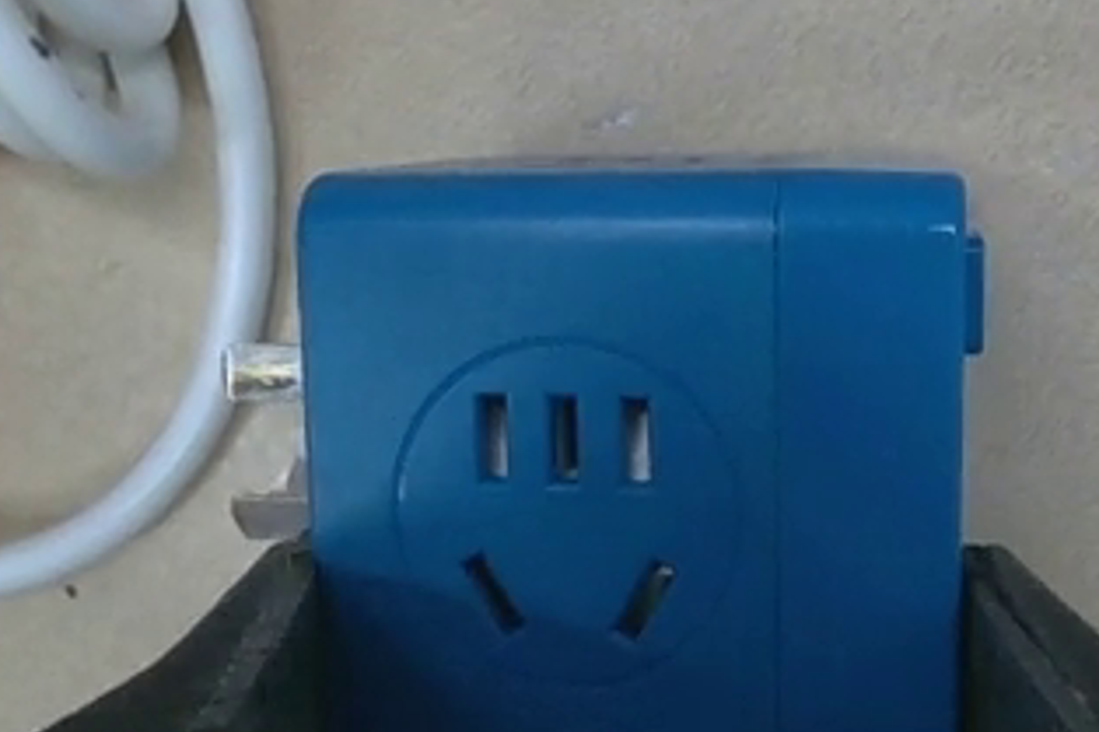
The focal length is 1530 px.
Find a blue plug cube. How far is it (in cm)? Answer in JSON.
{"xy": [642, 351], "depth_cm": 12.9}
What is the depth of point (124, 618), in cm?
21.4
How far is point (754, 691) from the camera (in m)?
0.130
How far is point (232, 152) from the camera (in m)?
0.193
